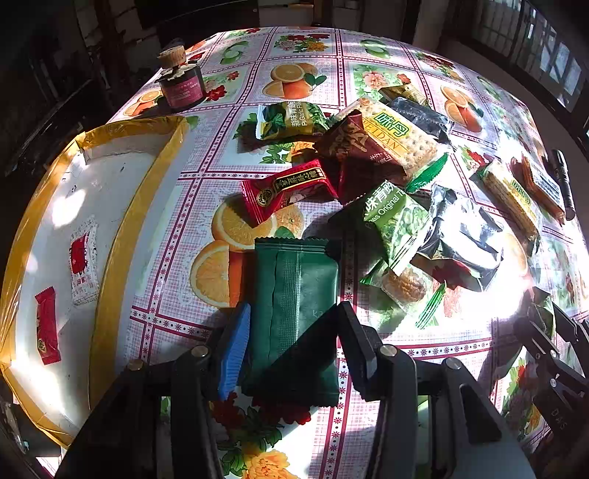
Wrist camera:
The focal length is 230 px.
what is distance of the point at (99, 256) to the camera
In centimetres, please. around 14.1 centimetres
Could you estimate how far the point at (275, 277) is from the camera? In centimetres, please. around 12.5 centimetres
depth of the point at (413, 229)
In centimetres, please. around 11.9 centimetres
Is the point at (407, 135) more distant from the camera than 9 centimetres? yes
